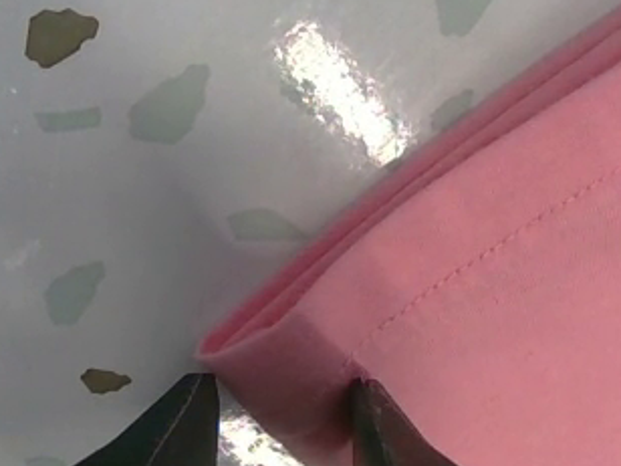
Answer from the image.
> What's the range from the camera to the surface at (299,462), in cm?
Estimated at 16.0cm.
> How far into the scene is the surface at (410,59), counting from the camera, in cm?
The surface at (410,59) sits about 14.3cm away.
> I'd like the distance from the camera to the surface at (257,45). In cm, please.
Estimated at 13.8cm.
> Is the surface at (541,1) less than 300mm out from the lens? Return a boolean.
True
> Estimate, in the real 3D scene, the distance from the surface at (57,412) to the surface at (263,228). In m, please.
Straight line: 0.052m.
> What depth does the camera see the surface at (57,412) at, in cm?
Depth: 14.8cm.
